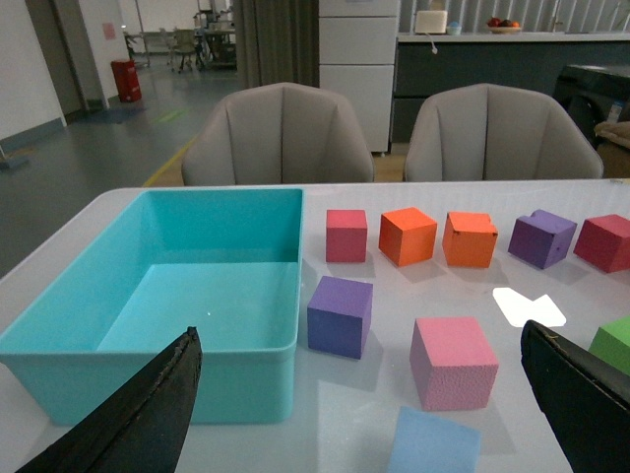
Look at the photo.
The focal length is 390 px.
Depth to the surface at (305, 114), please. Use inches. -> Around 39.8 in.
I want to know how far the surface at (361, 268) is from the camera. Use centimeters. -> 57.3 cm, roughly.
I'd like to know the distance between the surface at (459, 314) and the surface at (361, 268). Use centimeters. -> I'd say 15.1 cm.
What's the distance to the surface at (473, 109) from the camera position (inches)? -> It's 40.0 in away.
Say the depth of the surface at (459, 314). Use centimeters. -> The camera is 48.2 cm from the surface at (459, 314).
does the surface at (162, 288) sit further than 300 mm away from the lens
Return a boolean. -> True
